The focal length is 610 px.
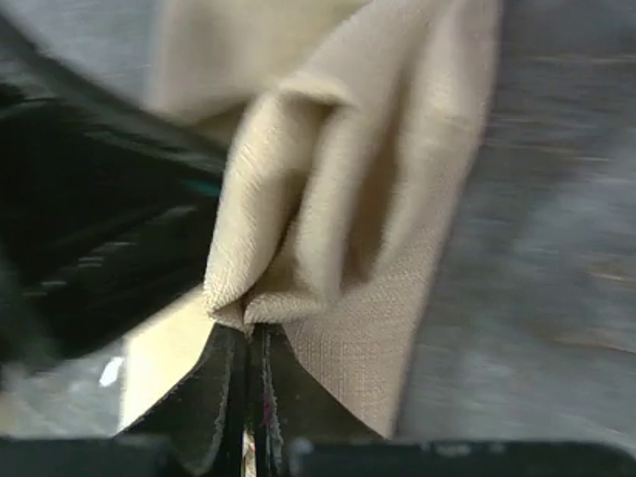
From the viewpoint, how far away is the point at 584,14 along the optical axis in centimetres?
13.3

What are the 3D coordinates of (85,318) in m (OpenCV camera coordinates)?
(-0.055, 0.019, 0.138)

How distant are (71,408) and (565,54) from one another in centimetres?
27.4

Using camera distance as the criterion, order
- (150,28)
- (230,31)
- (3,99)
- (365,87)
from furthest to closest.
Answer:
(150,28), (230,31), (365,87), (3,99)

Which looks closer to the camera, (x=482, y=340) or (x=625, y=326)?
(x=625, y=326)

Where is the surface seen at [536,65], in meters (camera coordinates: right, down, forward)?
(0.049, -0.039, 0.140)

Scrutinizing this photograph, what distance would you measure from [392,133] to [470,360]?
0.214 feet

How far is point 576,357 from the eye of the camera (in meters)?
0.149

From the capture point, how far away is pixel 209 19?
0.176 m

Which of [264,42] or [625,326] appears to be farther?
[264,42]

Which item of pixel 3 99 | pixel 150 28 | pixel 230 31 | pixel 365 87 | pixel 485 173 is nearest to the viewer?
pixel 3 99

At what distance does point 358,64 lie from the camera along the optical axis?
0.431 ft

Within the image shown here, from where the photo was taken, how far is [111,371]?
0.268 meters

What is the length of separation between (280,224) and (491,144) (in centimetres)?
5.6

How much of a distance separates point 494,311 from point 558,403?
27 mm

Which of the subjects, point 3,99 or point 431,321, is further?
point 431,321

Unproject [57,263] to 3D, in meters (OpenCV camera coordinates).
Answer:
(-0.059, 0.006, 0.132)

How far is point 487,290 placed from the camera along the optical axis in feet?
0.519

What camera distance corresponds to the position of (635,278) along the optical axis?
13.8 cm

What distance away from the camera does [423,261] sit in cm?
16.0

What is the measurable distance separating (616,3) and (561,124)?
0.085ft

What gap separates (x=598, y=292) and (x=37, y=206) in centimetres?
12.7

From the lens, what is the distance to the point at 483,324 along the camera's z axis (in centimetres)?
16.1
